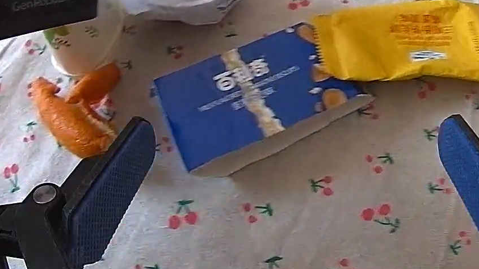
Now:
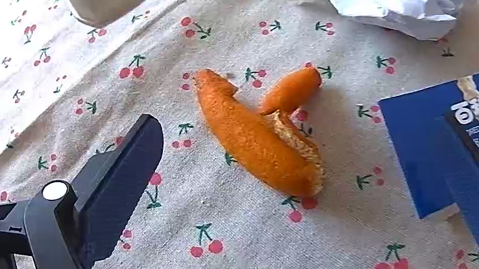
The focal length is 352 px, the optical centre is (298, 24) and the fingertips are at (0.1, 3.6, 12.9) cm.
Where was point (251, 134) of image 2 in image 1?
[61, 118]
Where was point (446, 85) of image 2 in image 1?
[211, 60]
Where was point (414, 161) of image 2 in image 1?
[178, 126]
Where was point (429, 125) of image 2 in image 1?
[192, 95]
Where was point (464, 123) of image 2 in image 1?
[225, 90]
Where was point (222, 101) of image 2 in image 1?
[45, 98]
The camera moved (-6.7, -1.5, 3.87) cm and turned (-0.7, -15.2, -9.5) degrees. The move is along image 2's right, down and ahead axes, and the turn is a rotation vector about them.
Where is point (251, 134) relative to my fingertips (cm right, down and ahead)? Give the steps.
Same point in image 1: (61, 118)
Lens distortion: too large to triangulate
Depth by eye ≈ 13.6 cm
Right of the camera ≈ -1.9 cm
Down from the camera ≈ 4.4 cm
From the fingertips = (right, down, depth) - fingertips = (-1.9, 4.4, 13.6) - (0.1, 3.6, 12.9) = (-2.0, 0.8, 0.7) cm
Would closing now pinch that exact spot? maybe
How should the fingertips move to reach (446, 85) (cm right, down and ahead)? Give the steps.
Same point in image 1: (211, 60)
Lens distortion: too large to triangulate
Depth by eye ≈ 14.8 cm
Right of the camera ≈ 6.7 cm
Down from the camera ≈ 2.8 cm
From the fingertips = (right, down, depth) - fingertips = (6.7, 2.8, 14.8) - (0.1, 3.6, 12.9) = (6.6, -0.8, 1.9) cm
Would closing now pinch that exact spot? no
